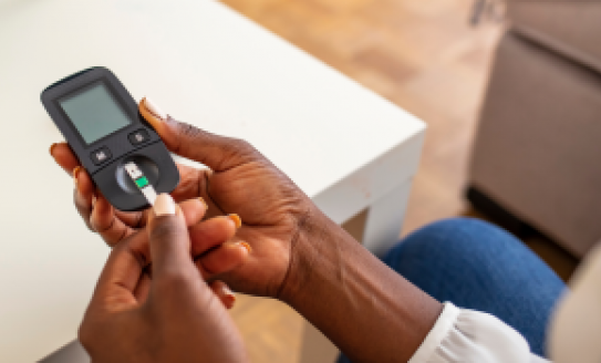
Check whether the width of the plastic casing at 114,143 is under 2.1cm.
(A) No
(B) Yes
A

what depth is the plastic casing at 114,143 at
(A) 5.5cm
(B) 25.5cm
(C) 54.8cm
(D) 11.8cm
C

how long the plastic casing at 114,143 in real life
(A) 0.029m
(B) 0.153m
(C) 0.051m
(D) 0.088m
D

